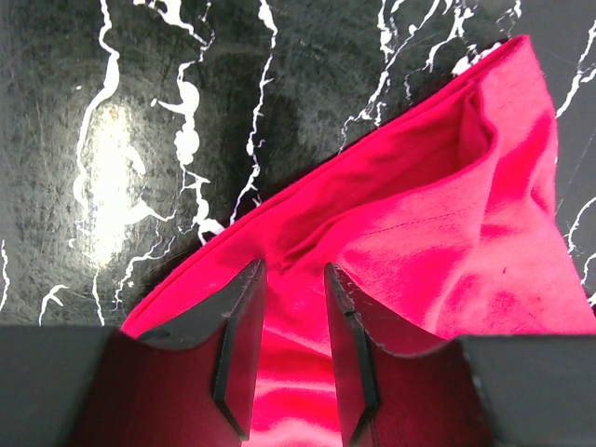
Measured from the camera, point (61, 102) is 12 centimetres away.
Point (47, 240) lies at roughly 14 centimetres from the camera.
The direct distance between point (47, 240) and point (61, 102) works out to 5 centimetres.
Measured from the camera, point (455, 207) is 14 centimetres away.
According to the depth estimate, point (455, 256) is 15 centimetres from the camera.
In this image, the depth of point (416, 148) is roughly 14 centimetres.
